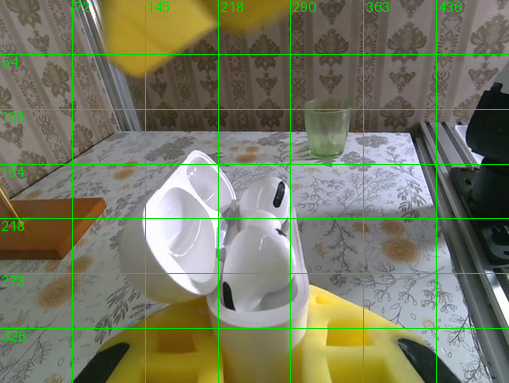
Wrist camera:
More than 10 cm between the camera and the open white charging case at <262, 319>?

no

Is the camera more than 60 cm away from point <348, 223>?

no

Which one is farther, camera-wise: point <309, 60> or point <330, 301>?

point <309, 60>

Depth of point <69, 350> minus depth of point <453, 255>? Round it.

-5 cm

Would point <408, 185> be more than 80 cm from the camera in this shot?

no

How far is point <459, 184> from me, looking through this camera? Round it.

44 cm

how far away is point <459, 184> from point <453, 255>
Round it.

14 cm

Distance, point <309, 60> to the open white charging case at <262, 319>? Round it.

67 cm

